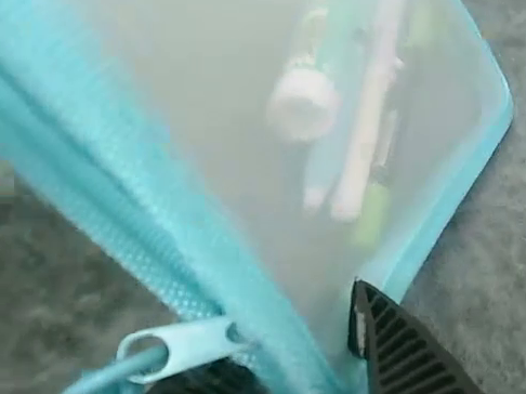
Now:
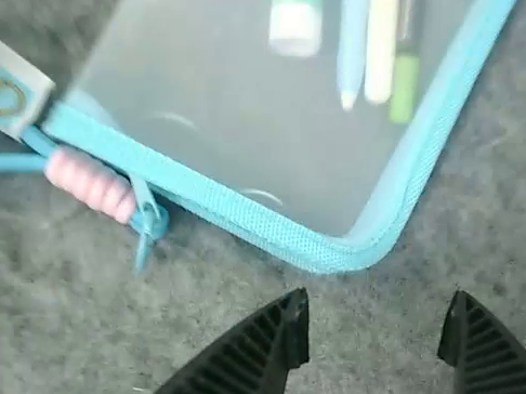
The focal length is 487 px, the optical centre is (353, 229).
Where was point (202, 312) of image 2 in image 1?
out of view
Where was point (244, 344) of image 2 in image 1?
on the gripper
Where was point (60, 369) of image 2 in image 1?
out of view
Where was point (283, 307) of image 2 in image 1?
on the gripper
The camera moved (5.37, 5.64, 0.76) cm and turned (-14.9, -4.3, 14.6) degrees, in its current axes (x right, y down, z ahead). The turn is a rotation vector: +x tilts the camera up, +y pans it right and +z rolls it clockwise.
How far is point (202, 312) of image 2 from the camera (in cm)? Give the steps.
Match in image 1: out of view, so can't triangulate
Depth by eye ≈ 19.0 cm
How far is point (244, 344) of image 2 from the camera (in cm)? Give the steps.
Match in image 1: it moves with the camera, so can't triangulate
Depth by eye ≈ 10.8 cm
